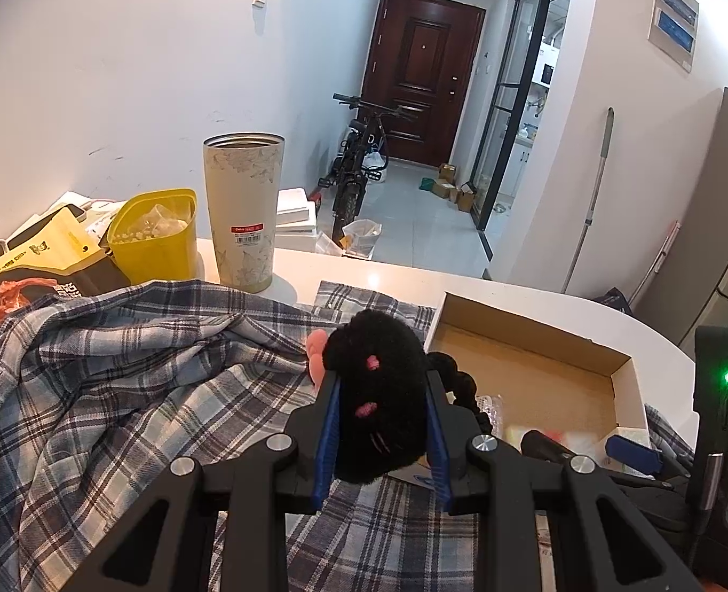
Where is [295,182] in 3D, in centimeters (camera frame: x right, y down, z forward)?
(-43.2, -70.0, 193.1)

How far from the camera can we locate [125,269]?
0.882 ft

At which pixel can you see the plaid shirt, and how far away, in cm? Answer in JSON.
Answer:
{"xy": [115, 389], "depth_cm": 19.7}

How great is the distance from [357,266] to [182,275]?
0.738 feet

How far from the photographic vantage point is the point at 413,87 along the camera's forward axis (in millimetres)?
3237

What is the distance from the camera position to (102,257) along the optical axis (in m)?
0.261

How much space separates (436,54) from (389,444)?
408.3 cm

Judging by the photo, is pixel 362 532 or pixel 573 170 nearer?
pixel 362 532

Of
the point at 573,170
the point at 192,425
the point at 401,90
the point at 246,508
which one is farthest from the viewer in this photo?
the point at 401,90

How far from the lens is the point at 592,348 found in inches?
11.36

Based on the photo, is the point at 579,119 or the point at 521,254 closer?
the point at 579,119

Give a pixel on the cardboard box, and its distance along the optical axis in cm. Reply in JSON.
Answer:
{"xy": [536, 357], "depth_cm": 31.6}

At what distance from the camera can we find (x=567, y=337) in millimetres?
296

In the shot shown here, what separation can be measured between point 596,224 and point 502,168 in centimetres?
112.2

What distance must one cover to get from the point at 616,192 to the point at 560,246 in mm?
412

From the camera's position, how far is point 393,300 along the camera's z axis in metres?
0.381

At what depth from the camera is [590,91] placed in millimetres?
931

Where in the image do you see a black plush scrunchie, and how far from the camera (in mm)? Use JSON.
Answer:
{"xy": [460, 386], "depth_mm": 163}

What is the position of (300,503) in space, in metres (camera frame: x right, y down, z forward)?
(-0.015, 0.047, 0.063)

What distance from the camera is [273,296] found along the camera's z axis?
1.196 ft
